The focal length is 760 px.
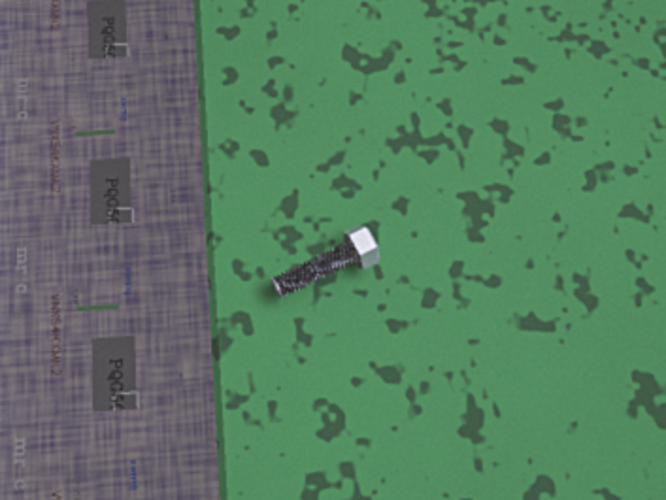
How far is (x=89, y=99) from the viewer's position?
0.907 m

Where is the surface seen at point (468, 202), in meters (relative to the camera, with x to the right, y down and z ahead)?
(0.035, -0.012, 0.199)

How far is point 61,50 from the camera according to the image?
924 millimetres

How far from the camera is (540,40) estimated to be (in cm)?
21.5

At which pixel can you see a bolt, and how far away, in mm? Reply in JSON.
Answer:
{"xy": [331, 261], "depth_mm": 183}

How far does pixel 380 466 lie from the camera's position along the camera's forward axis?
176 millimetres

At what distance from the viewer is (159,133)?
901 millimetres

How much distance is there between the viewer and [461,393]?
0.183m

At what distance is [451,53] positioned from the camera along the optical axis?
0.212 meters

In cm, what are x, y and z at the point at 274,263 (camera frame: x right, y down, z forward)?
(-1.5, 0.3, 18.9)

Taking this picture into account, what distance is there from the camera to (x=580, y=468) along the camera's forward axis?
180mm
